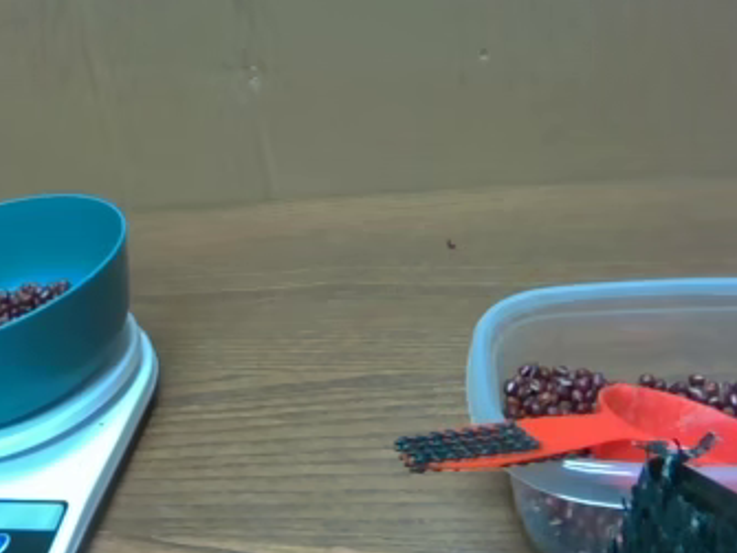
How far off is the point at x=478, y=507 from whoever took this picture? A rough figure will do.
It's 33 cm away.
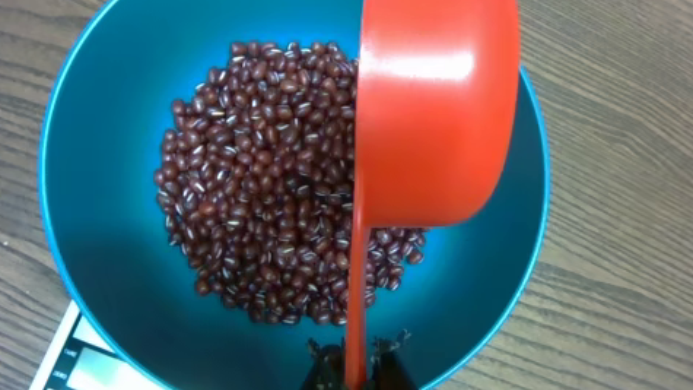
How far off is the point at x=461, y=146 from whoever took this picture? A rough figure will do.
It's 9 cm away.
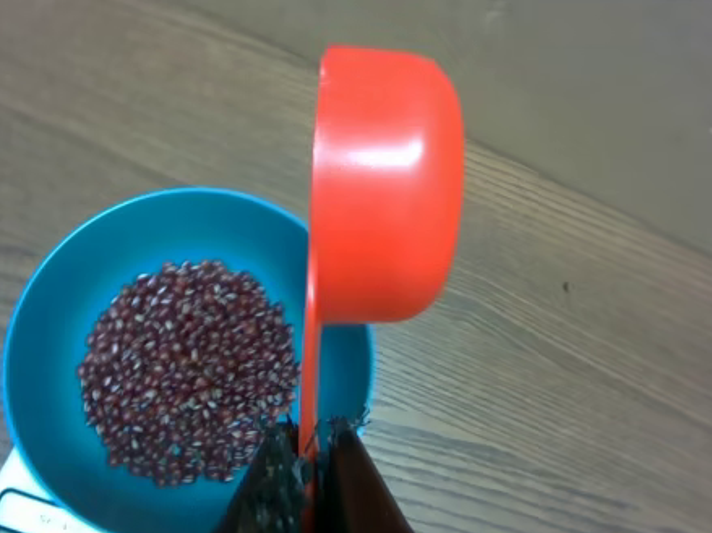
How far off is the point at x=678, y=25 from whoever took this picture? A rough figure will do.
It's 35 cm away.
